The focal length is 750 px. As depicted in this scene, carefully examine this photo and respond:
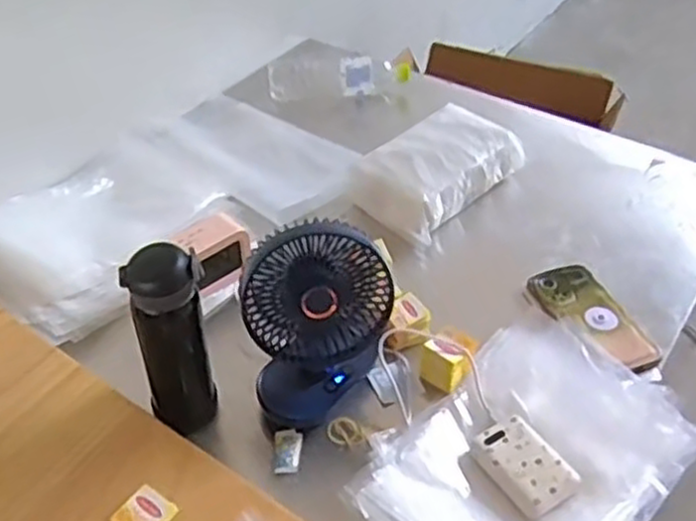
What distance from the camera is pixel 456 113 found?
3.601 feet

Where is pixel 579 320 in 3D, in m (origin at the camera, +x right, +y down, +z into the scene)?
(0.267, 0.069, 0.887)

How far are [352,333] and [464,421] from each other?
14.9 centimetres

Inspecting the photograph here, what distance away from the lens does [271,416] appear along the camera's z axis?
0.78m

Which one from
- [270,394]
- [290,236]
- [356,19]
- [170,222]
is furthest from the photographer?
[356,19]

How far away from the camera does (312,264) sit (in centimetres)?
74.3

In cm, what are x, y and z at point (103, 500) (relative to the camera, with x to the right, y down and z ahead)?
(-21.7, 21.4, 66.7)

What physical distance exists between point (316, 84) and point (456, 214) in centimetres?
37.8

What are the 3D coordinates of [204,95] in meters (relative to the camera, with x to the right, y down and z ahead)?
(-0.235, -0.269, 1.216)

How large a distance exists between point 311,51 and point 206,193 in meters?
0.39

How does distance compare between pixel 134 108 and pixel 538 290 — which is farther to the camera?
pixel 134 108

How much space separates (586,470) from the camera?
754 millimetres

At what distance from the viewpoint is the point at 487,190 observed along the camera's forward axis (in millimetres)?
1048

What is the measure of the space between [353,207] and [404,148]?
0.11m

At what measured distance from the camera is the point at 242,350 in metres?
0.85

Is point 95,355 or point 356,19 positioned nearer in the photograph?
point 95,355

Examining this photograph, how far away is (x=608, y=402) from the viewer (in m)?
0.77

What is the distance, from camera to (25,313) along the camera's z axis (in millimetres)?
845

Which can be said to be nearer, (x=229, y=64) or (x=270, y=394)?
(x=270, y=394)

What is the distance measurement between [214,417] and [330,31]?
93.0cm

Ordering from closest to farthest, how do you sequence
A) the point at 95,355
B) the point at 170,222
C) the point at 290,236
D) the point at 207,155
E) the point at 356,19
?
the point at 290,236
the point at 95,355
the point at 170,222
the point at 207,155
the point at 356,19

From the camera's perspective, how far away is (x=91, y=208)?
992 mm

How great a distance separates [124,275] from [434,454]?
346 millimetres
